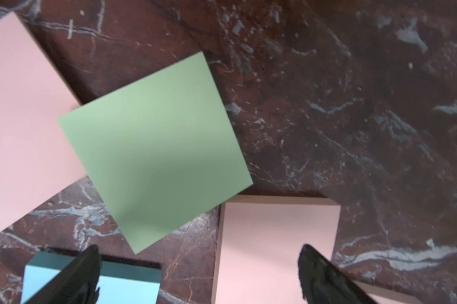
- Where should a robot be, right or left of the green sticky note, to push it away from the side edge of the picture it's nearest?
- left
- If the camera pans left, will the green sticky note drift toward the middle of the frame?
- yes
